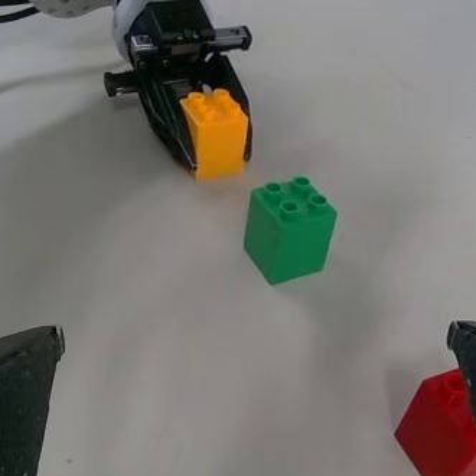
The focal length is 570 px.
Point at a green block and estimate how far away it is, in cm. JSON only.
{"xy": [290, 217], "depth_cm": 26.4}
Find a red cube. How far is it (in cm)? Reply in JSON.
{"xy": [437, 433], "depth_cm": 20.4}
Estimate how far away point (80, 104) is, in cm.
39.1
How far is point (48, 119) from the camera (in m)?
0.38
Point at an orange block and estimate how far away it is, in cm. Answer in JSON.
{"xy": [217, 120], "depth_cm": 32.5}
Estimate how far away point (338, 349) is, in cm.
25.9
